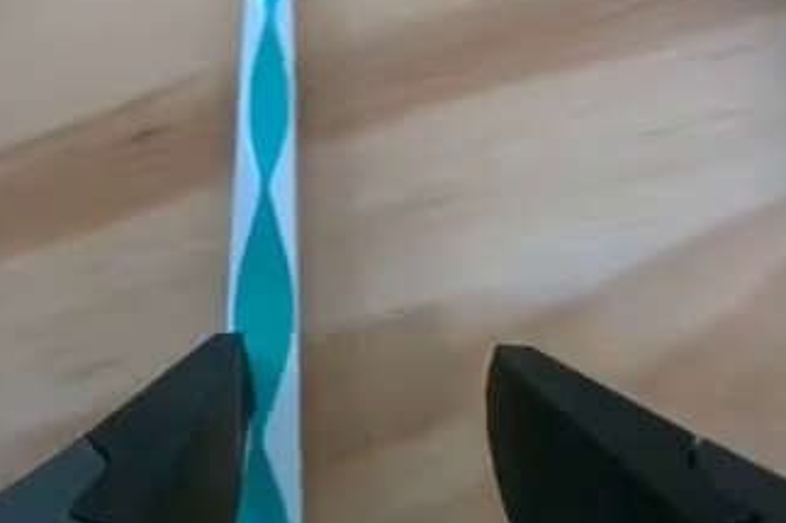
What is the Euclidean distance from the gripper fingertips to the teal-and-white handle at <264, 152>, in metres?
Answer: 0.034 m
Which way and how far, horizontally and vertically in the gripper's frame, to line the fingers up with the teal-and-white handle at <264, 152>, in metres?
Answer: left: 0.014 m, up: 0.027 m
